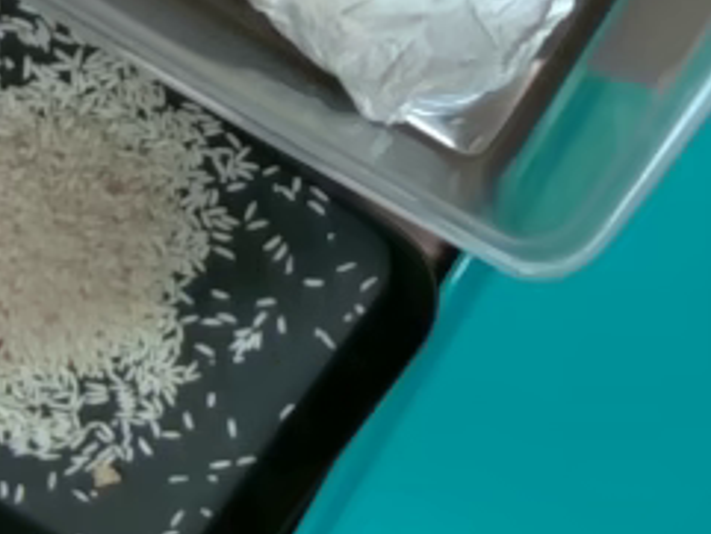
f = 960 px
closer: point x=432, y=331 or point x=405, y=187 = Point x=405, y=187
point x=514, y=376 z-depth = 33.4 centimetres
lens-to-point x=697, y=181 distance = 31.8 centimetres
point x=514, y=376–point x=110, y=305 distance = 13.7 centimetres
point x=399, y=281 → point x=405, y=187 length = 9.1 centimetres
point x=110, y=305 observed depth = 32.0 centimetres
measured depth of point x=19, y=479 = 33.5 centimetres
